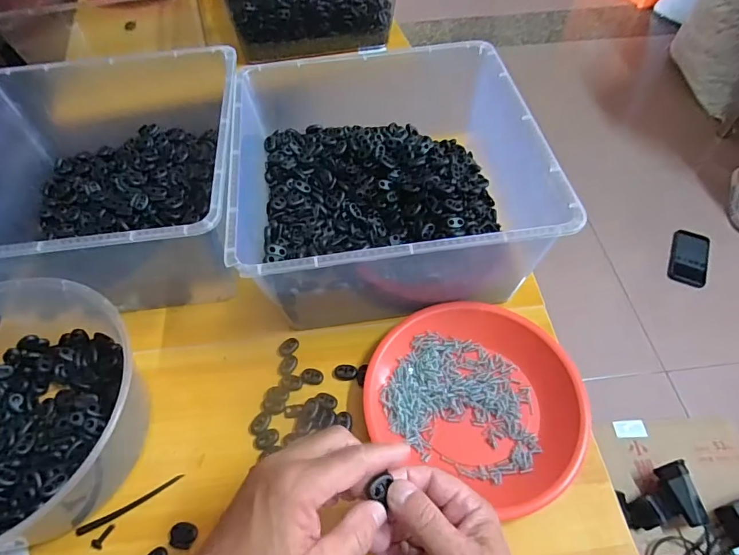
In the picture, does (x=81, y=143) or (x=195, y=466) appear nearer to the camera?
(x=195, y=466)

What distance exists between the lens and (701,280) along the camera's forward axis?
110.1cm

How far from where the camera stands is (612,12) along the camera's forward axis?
1.858 m

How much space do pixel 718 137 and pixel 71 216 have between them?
1.747 meters

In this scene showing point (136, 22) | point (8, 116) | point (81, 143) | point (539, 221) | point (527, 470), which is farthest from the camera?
point (136, 22)

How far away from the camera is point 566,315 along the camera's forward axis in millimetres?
1133

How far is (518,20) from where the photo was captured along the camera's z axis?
1847 millimetres

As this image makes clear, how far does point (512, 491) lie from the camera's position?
0.388 m

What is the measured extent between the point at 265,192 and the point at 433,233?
7.71 inches

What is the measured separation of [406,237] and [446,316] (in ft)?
0.338

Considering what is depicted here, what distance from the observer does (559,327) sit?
3.748 ft

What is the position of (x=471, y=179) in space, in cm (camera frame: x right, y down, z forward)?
(12.1, -11.6, 54.8)

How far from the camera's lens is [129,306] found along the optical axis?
0.507m

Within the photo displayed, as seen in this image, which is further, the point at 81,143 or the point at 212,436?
the point at 81,143

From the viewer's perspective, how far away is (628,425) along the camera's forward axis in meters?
0.687

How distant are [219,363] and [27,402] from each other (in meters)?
0.183

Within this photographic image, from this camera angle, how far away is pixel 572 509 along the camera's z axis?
38.4 cm

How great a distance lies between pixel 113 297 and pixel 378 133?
36.3 centimetres

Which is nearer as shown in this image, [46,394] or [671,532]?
[46,394]

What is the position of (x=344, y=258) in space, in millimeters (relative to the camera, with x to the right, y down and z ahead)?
(-20, -15, 368)

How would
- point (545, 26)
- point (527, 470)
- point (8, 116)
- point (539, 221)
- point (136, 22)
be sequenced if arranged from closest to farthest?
point (527, 470) → point (539, 221) → point (8, 116) → point (136, 22) → point (545, 26)

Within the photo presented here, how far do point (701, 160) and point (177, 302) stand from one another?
173.8 cm

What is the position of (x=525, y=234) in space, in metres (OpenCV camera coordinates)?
(0.128, -0.036, 0.378)
